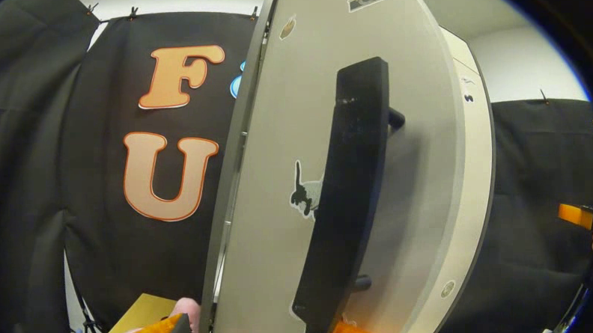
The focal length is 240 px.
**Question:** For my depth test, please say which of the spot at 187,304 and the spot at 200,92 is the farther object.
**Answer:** The spot at 200,92, it's more distant.

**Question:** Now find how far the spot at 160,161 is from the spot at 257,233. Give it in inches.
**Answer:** It's about 23.6 in.

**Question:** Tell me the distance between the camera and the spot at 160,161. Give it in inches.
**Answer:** 26.6 in.

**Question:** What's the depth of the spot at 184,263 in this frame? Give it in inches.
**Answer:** 26.1 in.

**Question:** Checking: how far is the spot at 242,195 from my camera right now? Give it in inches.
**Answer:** About 11.2 in from the camera.

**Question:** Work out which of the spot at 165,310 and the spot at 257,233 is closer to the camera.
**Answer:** The spot at 257,233, it seems.

